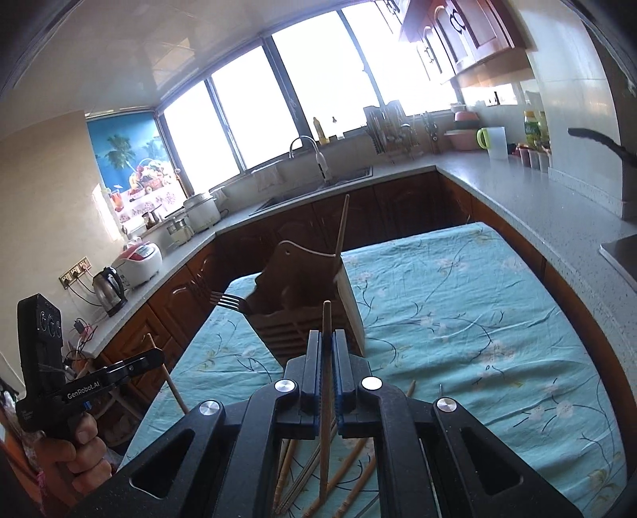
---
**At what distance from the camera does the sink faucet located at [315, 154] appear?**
1.64 m.

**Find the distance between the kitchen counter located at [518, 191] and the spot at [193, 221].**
2.03 m.

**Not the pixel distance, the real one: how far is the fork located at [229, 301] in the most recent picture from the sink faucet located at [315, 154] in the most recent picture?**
1.60 m.

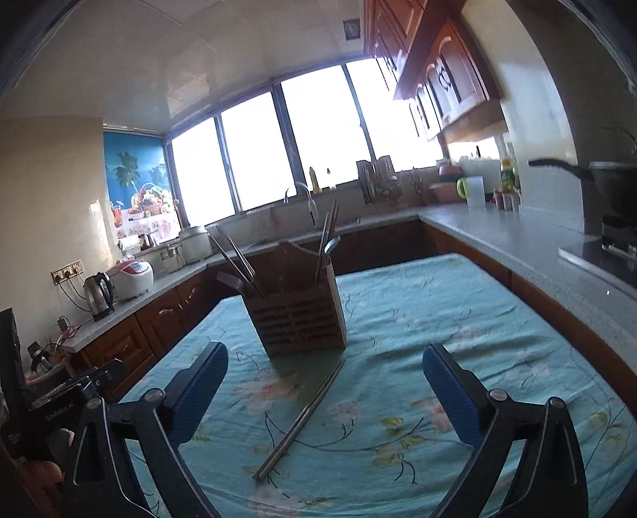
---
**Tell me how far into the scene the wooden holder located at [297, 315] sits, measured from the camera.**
0.38 m.

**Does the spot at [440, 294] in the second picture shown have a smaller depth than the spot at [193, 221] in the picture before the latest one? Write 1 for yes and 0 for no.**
1

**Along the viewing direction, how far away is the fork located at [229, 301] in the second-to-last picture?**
0.31 m.

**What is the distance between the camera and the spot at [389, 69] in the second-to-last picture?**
1.34 m.

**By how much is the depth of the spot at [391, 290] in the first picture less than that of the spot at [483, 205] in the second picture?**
0.61 m.

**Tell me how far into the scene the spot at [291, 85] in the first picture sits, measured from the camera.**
1.53 m.

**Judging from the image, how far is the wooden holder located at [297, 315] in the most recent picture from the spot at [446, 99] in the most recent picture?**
1.28 m.

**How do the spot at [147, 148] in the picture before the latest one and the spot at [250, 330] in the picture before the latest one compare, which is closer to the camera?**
The spot at [250, 330] in the picture before the latest one.

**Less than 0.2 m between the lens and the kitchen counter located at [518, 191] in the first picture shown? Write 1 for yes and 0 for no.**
0

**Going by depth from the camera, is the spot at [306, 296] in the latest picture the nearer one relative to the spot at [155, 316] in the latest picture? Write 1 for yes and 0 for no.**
1

